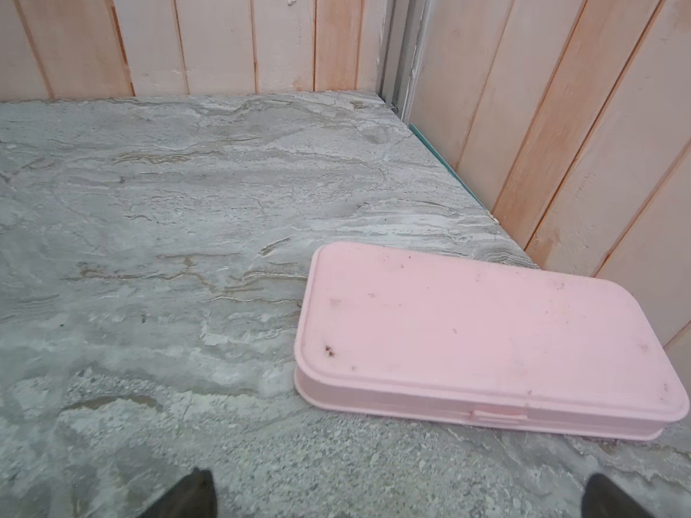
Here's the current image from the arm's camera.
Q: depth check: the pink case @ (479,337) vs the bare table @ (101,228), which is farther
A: The bare table
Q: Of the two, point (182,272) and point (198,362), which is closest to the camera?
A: Point (198,362)
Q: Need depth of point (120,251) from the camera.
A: Around 264 millimeters
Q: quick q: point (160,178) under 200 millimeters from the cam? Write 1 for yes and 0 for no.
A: 0
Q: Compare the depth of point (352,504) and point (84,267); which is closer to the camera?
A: Point (352,504)
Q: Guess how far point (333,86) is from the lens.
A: Around 467 millimeters
